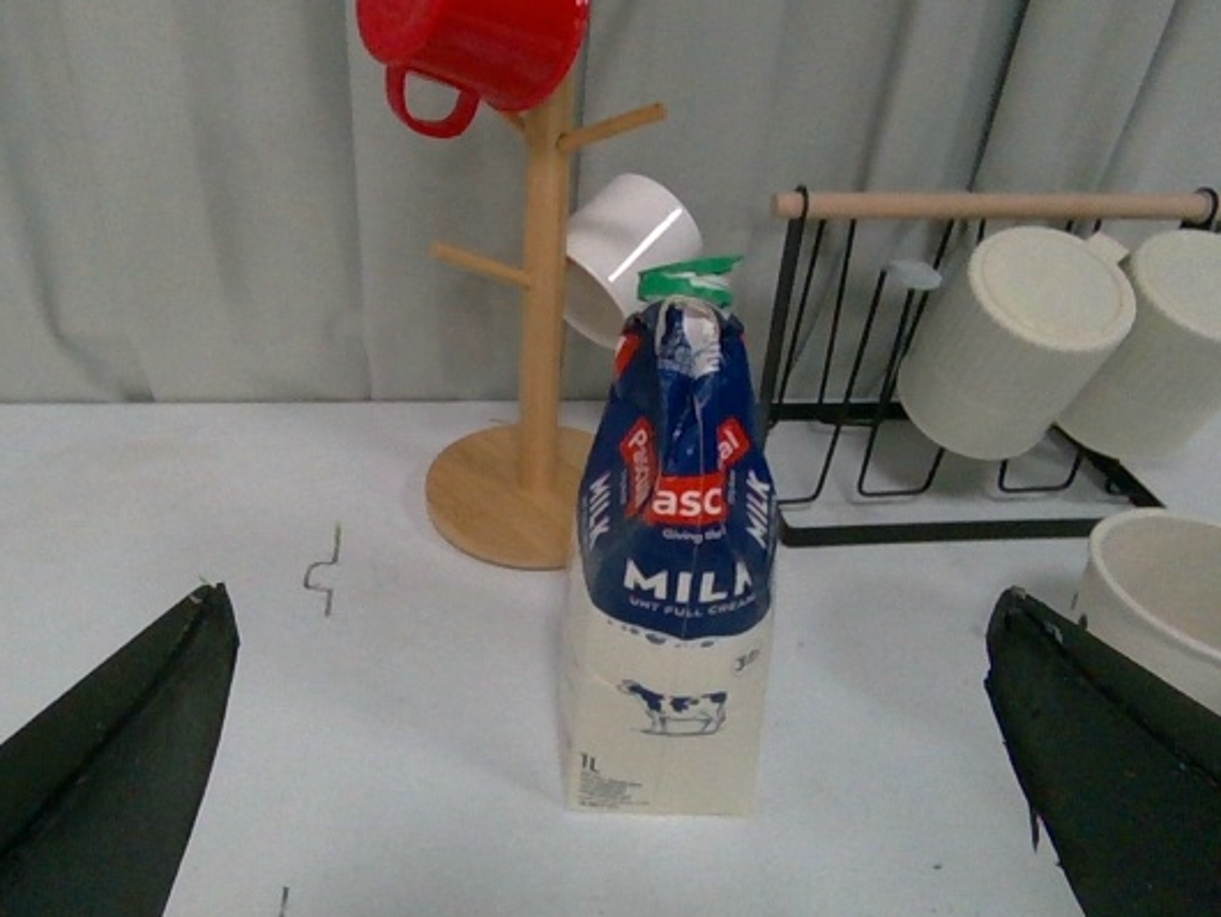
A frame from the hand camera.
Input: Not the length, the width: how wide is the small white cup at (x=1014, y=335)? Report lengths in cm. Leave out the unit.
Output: 7.7
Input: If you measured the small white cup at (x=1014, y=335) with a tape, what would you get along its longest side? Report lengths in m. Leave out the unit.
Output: 0.116
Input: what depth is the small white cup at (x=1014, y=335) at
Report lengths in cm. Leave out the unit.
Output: 40.7
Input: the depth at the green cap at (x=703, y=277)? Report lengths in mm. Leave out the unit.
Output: 289
